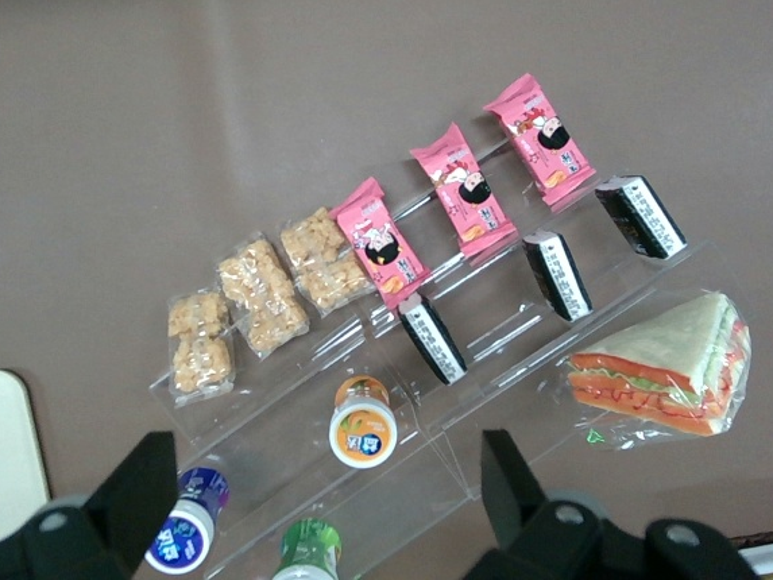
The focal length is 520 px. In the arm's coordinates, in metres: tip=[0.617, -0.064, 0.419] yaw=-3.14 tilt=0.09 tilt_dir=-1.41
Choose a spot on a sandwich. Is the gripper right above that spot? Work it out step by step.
Sandwich: pixel (671, 371)
Going straight down, the gripper lands at: (364, 294)
Offset right in the image ≈ 0.209 m
Offset up in the image ≈ -0.035 m
Image right, in the arm's axes = (cos(yaw), sin(yaw)) = (cos(-3.14), sin(-3.14)) = (-1.000, -0.002)
Image up, in the arm's axes = (-sin(yaw), cos(yaw)) = (0.002, -1.000)
Move = offset right * image right + offset up * image up = 0.209 * (-1.000, -0.002) + (-0.035) * (0.002, -1.000) = (-0.209, 0.035) m
Goal = tip + move = (0.617, -0.064) + (-0.209, 0.035) = (0.408, -0.029) m
Distance to move = sqrt((-0.209)^2 + 0.035^2) = 0.212 m
Lined up (within 0.02 m)? 0.212 >= 0.02, so no
